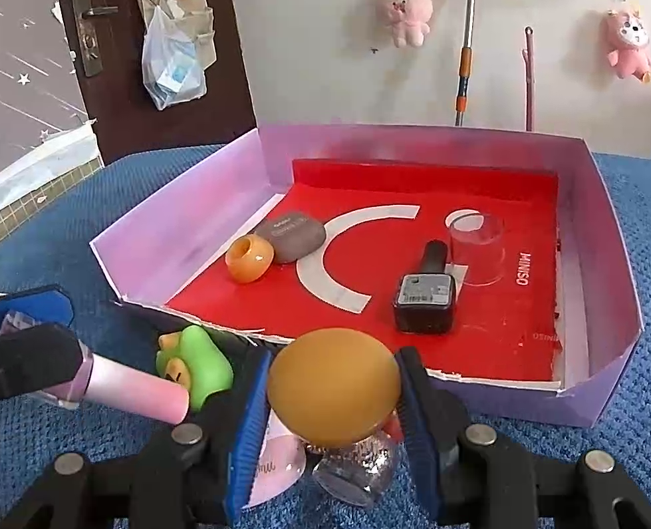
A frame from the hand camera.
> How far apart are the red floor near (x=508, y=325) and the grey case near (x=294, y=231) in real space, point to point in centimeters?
17.3 cm
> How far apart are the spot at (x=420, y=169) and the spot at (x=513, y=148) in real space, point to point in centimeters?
8.5 cm
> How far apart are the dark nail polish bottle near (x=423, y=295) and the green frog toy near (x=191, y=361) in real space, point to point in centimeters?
13.3 cm
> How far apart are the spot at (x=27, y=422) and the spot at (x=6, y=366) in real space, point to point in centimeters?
18.8 cm
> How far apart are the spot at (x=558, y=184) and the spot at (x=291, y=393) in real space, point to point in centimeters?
29.6 cm
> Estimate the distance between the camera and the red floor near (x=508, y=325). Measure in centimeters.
22.2 cm
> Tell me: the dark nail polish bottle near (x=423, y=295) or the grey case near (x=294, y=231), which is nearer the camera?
The dark nail polish bottle
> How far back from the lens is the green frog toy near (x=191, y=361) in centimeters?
19.7 cm
